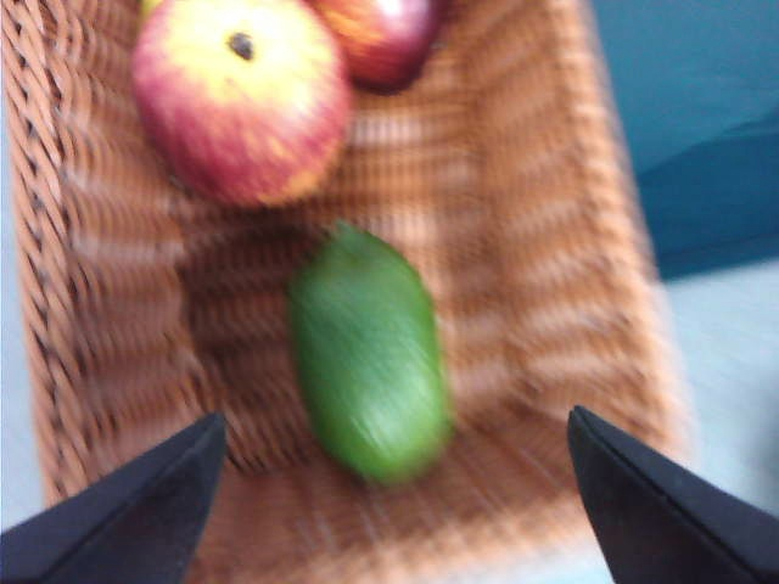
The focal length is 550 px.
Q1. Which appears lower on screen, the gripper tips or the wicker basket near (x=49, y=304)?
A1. the gripper tips

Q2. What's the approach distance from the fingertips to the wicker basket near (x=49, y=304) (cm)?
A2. 4.3

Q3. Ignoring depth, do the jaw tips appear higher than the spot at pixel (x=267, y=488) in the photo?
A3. yes

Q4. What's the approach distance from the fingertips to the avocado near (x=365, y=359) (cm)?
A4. 4.8

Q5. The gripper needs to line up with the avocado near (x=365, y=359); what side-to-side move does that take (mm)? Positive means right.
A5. -11

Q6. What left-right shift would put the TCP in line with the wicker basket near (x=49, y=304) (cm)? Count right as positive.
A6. -10.1

